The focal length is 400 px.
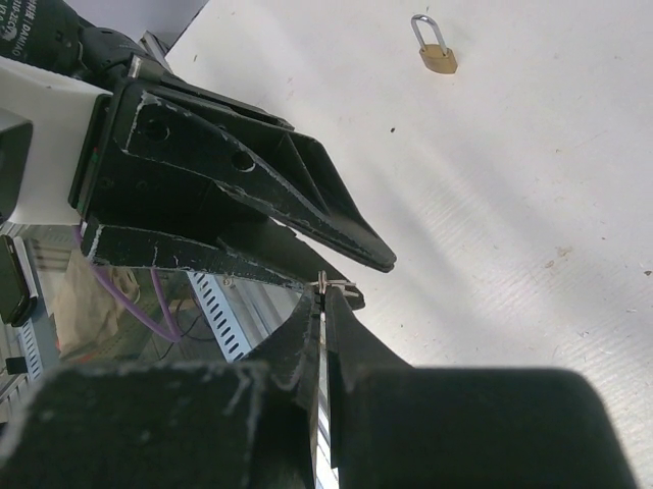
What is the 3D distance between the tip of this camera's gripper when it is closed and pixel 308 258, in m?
0.051

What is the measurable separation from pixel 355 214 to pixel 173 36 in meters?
0.619

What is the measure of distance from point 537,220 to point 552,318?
7.7 centimetres

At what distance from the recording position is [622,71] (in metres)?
0.300

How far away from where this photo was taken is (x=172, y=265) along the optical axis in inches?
6.84

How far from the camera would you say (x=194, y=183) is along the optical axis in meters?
0.173

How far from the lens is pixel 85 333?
84.0 cm

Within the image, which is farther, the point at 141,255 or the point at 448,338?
the point at 448,338

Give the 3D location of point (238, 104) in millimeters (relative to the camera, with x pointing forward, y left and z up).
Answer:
(187, 42, 68)

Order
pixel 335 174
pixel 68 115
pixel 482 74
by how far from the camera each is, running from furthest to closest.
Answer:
pixel 482 74 > pixel 335 174 > pixel 68 115

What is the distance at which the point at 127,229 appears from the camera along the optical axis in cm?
15.6

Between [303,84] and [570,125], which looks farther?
[303,84]

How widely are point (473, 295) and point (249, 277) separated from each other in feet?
0.707

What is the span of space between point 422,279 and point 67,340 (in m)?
0.850

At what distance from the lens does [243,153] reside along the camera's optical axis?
154 millimetres

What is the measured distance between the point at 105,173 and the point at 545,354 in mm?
308

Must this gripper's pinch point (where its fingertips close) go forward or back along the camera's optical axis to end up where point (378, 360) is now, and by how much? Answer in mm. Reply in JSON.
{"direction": "back", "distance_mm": 69}

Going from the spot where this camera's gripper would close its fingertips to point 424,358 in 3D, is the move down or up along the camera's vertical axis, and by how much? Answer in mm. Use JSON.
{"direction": "down", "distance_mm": 77}

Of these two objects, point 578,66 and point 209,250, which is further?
point 578,66

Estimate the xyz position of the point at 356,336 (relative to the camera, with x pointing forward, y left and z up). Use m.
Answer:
(0.095, -0.007, -0.021)

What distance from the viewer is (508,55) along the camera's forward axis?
34.4cm

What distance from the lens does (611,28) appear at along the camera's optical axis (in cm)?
30.9

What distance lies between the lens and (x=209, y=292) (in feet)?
1.568

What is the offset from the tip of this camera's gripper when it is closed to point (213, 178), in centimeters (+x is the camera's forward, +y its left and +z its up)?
(0.3, 4.3, 4.4)

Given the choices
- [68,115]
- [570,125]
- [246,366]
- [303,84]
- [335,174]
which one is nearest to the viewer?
[246,366]

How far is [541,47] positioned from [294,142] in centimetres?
26.6

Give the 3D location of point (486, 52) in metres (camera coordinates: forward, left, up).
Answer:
(0.354, -0.142, 0.176)
